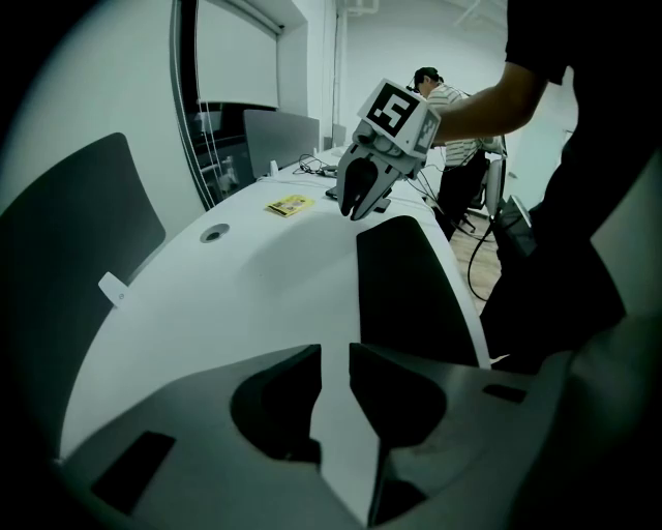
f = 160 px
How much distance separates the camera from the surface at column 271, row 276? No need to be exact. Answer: 21 centimeters.
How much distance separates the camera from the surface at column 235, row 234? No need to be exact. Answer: 28 centimeters.
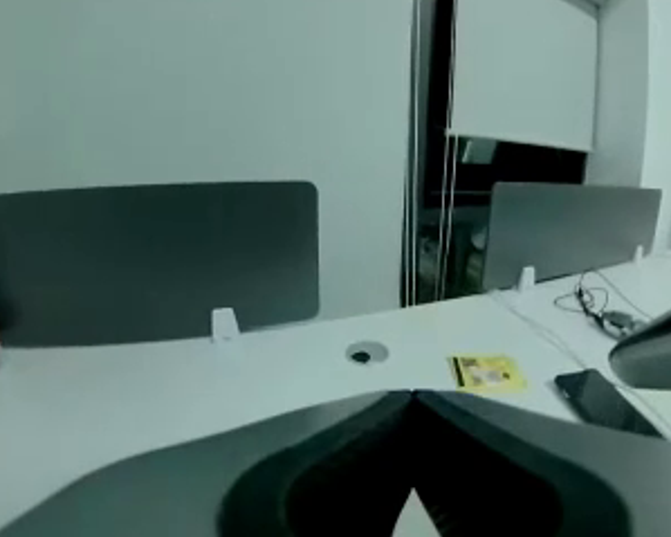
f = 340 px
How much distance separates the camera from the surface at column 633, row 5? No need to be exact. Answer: 69 centimeters.
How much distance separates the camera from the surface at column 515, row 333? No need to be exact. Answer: 55 centimeters.
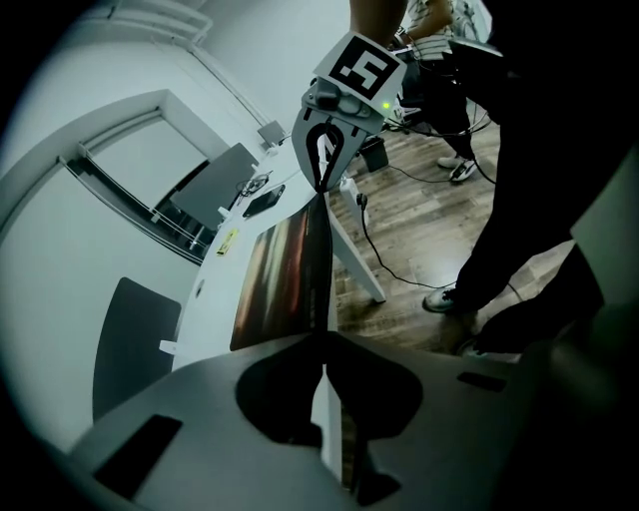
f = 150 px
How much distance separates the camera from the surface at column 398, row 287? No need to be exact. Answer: 84 centimeters.
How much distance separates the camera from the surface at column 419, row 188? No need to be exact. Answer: 107 centimeters.
